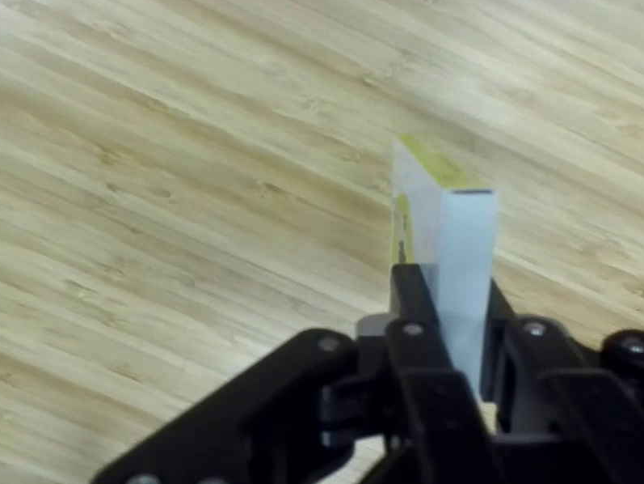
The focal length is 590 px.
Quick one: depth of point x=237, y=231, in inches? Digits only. 11
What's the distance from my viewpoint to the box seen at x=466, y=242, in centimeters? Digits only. 14
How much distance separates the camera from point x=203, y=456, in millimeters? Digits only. 91
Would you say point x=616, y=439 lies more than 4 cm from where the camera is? Yes.
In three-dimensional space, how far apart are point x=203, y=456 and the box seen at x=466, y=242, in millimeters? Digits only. 76
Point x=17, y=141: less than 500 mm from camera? Yes.
